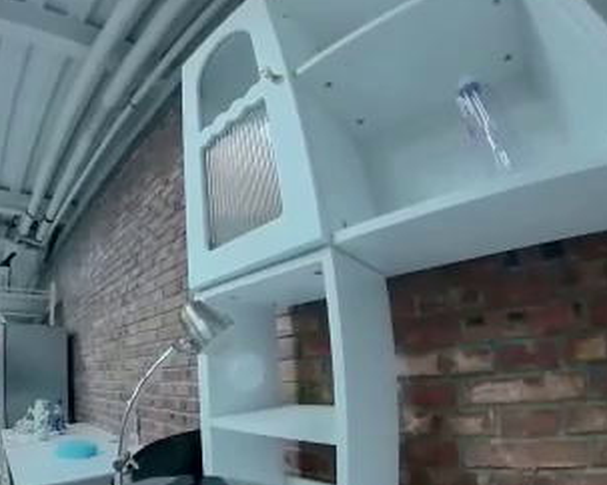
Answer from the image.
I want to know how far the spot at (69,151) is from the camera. Maybe 1.779 m.
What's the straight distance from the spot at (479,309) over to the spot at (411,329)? I'd say 0.136 m.
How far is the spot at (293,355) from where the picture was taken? Estimated at 0.746 m.
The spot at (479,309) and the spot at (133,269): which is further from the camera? The spot at (133,269) sits farther back.
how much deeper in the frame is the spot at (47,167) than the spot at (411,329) Depth difference is 0.977 m.
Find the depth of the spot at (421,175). 0.634 m or so.
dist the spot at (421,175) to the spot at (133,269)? Looks like 1.315 m.
